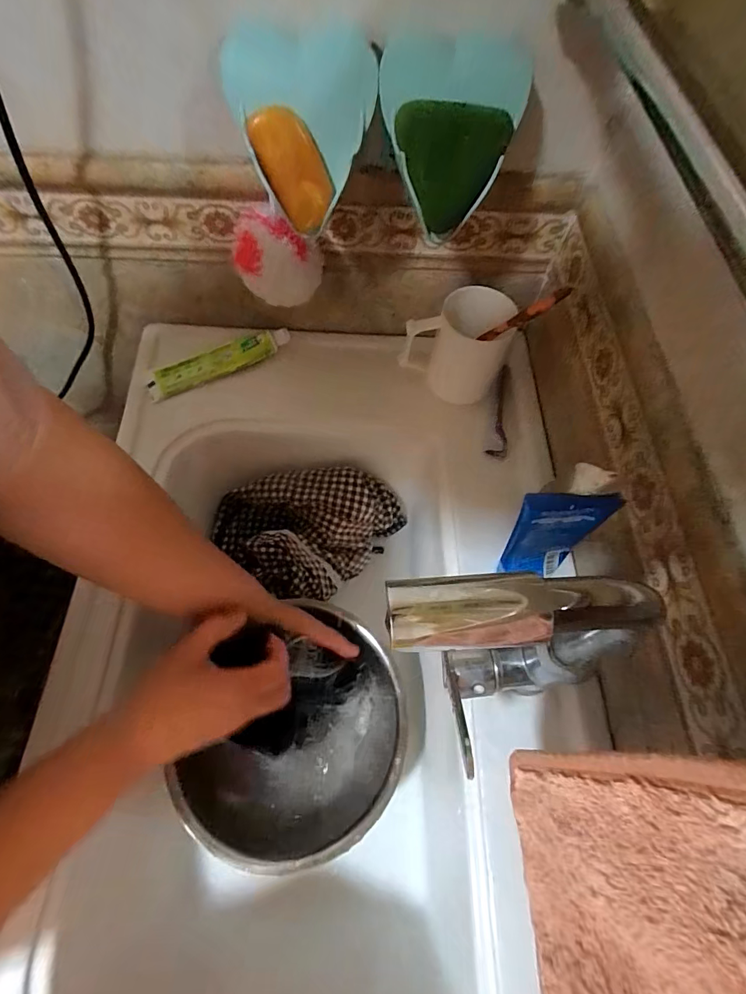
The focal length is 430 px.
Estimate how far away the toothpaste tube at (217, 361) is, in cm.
50.3
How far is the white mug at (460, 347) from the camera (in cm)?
46.5
